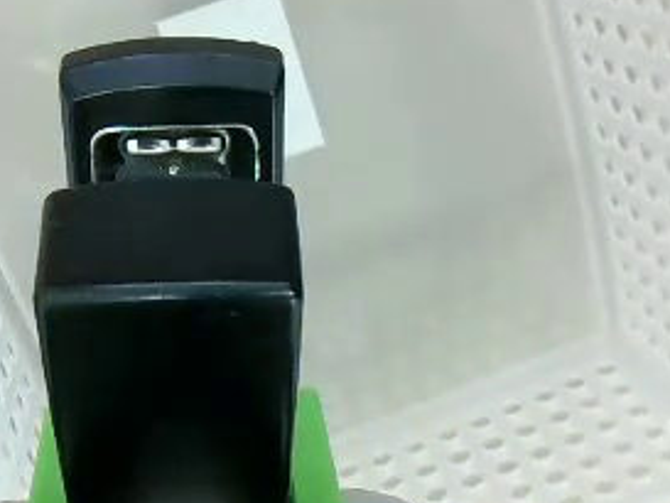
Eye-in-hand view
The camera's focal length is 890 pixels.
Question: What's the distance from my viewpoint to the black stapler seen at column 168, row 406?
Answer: 9.4 cm

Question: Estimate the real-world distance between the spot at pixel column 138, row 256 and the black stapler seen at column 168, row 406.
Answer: 1.7 cm

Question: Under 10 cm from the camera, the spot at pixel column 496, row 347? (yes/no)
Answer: no

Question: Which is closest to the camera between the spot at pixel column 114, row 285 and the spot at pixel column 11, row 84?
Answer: the spot at pixel column 114, row 285

